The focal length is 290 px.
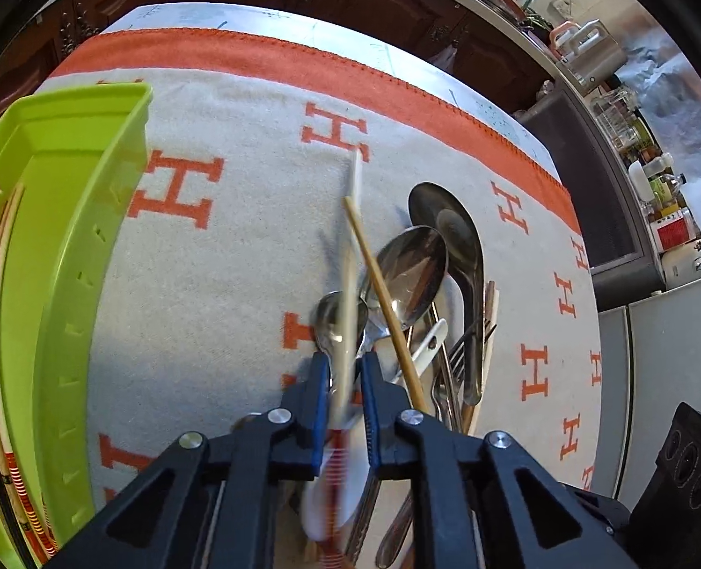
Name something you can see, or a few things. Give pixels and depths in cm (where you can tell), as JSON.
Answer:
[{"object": "pale chopstick", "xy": [348, 272], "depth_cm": 14.2}, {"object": "lime green slotted tray", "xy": [83, 206]}]

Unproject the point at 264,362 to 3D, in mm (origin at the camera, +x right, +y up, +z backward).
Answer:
(-38, -34, -120)

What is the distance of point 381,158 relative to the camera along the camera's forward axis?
0.599 feet

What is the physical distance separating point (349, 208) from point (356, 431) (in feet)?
0.367

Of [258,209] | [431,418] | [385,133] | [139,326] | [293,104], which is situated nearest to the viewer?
[431,418]

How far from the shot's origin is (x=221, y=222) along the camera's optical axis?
128 millimetres

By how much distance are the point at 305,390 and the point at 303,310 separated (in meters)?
0.049

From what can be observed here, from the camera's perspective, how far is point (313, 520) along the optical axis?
8.6cm

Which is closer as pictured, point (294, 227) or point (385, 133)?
point (294, 227)

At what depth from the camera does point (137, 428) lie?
8.8 cm

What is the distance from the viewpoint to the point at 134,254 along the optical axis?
0.350ft

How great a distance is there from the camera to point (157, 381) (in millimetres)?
98

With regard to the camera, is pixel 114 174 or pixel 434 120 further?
pixel 434 120

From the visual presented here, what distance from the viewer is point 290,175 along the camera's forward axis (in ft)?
0.495

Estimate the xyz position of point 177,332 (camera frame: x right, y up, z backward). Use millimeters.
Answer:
(-75, -21, -108)

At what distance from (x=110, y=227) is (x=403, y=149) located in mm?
192

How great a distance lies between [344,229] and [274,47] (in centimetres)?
18.9

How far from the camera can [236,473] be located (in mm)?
52
